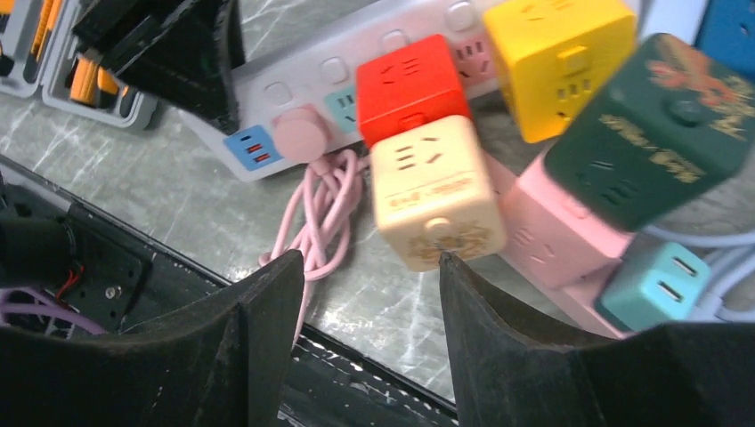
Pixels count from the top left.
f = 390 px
Where does the teal cube adapter located at (648, 297) sit, left or right, with respect to the gripper? Reply in plain English. Answer: Right, that's it.
How far is the red cube plug laterally from where the fingertips are? Reply in plain English. Answer: For the red cube plug: 0.019 metres to the right.
What is the depth value of the dark green cube adapter located at (653, 144)? Reply in plain English. Answer: 0.142 metres, roughly.
If the hand keeps moving straight where it points, how far until the fingertips are level with the red cube plug? Reply in plain English. Answer: Close to 0.099 metres.
Must the jaws be moved left so they line up with the pink power strip located at (578, 236)? (yes/no) Answer: no
Determine if the end effector, advanced 0.04 metres along its pointing direction, would still be short of the pink power strip located at (578, 236). (yes/no) Answer: no
How much more forward travel do the fingers need to be level with the teal cube adapter located at (648, 297)? Reply in plain English. Answer: 0.010 metres along the approach axis.
Is the dark green cube adapter located at (653, 144) rightward of where the gripper currently is? (yes/no) Answer: yes
